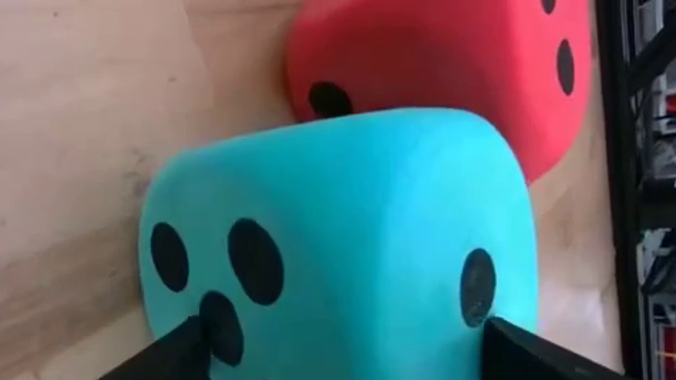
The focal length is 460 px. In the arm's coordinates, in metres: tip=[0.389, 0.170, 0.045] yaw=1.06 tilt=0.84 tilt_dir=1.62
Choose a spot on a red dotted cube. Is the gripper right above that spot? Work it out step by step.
Red dotted cube: at (444, 64)
Where the gripper would land: (347, 335)
Gap right in the image: about 0.038 m
Gap up in the image: about 0.076 m
Image right, in the arm's axes = (cos(yaw), sin(yaw)) = (cos(1.06), sin(1.06)) = (0.489, 0.872)
Image up, in the arm's axes = (-sin(yaw), cos(yaw)) = (-0.872, 0.489)
Move = gap right * image right + gap up * image up = 0.038 * (0.489, 0.872) + 0.076 * (-0.872, 0.489) = (-0.048, 0.070) m
Goal = tip + move = (0.389, 0.170) + (-0.048, 0.070) = (0.341, 0.240) m
Length of the move = sqrt((-0.048)^2 + 0.070^2) = 0.085 m
Lined up (within 0.02 m)? 0.085 >= 0.02, so no
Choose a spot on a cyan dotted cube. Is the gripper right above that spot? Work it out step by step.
Cyan dotted cube: at (359, 286)
Where the gripper would land: (347, 335)
Gap right in the image: about -0.022 m (as if seen from straight overhead; perspective puts the point's pixel right of the landing spot)
Gap up in the image: about 0.012 m
Image right, in the arm's axes = (cos(yaw), sin(yaw)) = (cos(1.06), sin(1.06)) = (0.489, 0.872)
Image up, in the arm's axes = (-sin(yaw), cos(yaw)) = (-0.872, 0.489)
Move = gap right * image right + gap up * image up = -0.022 * (0.489, 0.872) + 0.012 * (-0.872, 0.489) = (-0.021, -0.013) m
Goal = tip + move = (0.389, 0.170) + (-0.021, -0.013) = (0.368, 0.157) m
Length of the move = sqrt((-0.021)^2 + (-0.013)^2) = 0.025 m
Lined up (within 0.02 m)? 0.025 >= 0.02, so no
